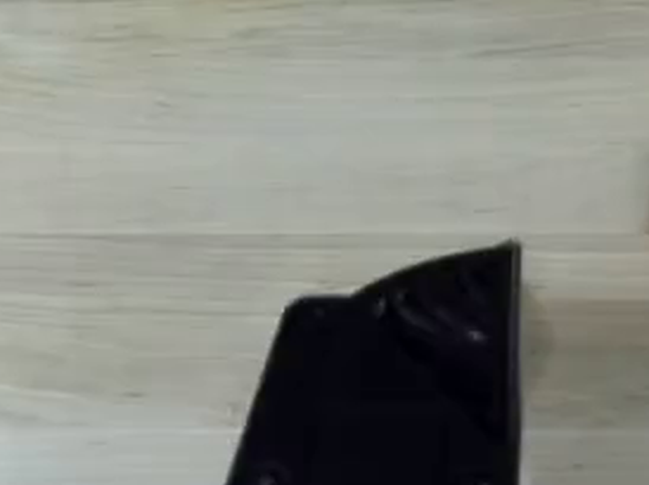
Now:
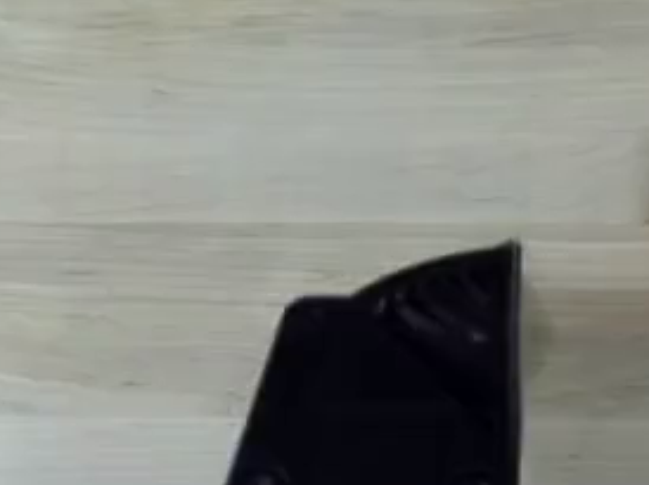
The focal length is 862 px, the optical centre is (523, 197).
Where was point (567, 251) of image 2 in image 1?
[567, 262]
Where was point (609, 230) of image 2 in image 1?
[611, 240]
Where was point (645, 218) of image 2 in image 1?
[645, 228]
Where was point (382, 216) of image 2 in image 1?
[384, 227]
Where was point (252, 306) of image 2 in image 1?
[253, 316]
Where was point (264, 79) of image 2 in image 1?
[266, 90]
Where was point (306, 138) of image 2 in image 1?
[309, 149]
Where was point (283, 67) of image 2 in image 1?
[285, 79]
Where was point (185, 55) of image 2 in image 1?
[189, 67]
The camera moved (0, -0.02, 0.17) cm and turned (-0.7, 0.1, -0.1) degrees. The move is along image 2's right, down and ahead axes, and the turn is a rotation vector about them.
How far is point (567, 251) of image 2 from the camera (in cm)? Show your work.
Match in image 1: (567, 262)
Lens distortion: small
Without the rotation = (567, 262) rotated by (0.7, -0.1, 0.1) degrees = (565, 251)
Shift in x = 565 − 567 = -2 px, too small to triangulate
Estimated depth ≈ 41.5 cm
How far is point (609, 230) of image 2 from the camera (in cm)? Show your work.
Match in image 1: (611, 240)
Lens distortion: small
Without the rotation = (611, 240) rotated by (0.7, -0.1, 0.1) degrees = (609, 230)
Shift in x = 609 − 609 = 0 px, too small to triangulate
Estimated depth ≈ 41.7 cm
